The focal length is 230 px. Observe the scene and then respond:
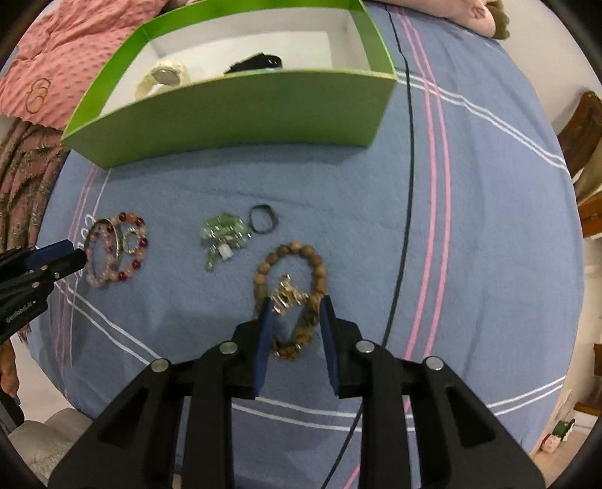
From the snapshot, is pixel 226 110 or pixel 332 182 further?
pixel 332 182

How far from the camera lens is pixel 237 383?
6.5 cm

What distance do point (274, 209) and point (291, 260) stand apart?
0.122 ft

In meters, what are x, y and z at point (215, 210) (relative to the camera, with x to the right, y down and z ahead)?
(-0.060, -0.026, 0.162)

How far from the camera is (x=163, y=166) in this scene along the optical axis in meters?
0.172

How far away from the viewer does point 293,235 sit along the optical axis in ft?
0.509

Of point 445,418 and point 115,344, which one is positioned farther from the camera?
point 115,344

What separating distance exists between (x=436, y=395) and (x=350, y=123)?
0.156 metres

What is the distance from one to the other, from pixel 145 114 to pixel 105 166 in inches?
4.50

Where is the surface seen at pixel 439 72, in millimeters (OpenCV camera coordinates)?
(173, -210, 181)

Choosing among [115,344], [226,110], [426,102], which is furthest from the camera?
[426,102]

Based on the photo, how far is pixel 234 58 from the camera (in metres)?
0.193

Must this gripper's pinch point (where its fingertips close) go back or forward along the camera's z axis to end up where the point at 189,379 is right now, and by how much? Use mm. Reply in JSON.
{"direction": "back", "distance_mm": 64}

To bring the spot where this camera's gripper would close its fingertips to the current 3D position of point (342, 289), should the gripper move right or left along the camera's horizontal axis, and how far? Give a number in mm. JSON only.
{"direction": "right", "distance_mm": 28}

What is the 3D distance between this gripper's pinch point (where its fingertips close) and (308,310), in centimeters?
1.8

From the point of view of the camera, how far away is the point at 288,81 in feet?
0.337

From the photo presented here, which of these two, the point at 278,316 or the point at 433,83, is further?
the point at 433,83

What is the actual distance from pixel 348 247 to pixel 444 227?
0.080 metres

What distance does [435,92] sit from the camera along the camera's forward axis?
0.174 metres

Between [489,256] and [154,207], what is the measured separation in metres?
0.283

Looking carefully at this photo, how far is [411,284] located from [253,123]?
0.156m

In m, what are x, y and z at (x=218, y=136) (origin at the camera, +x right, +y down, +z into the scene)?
(-0.060, -0.083, 0.155)

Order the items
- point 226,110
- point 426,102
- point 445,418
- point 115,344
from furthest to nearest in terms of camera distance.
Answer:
1. point 426,102
2. point 115,344
3. point 226,110
4. point 445,418

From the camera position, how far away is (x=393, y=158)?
0.532ft

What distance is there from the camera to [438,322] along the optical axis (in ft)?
0.454

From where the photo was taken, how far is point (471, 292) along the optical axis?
0.140 meters

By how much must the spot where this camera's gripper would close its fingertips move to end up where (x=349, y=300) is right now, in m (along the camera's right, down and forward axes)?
(0.033, -0.001, 0.016)
